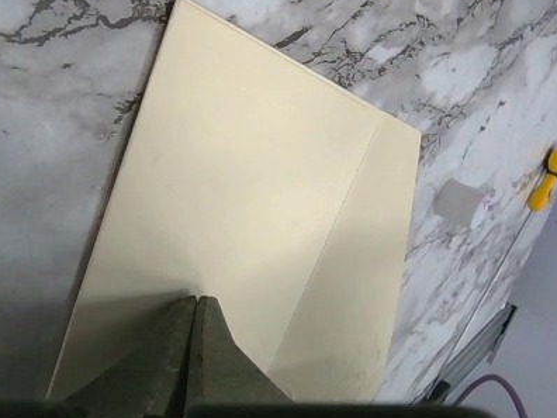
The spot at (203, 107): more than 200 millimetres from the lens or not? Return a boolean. False
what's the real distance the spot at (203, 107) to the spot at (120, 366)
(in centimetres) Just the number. 6.0
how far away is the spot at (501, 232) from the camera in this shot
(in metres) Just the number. 0.483
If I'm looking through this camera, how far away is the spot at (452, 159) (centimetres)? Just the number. 28.6
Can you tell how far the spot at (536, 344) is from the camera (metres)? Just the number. 0.734
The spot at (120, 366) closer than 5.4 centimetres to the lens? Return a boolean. False
